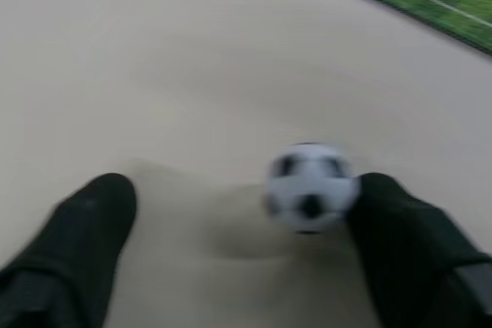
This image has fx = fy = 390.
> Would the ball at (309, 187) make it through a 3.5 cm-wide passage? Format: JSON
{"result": true}
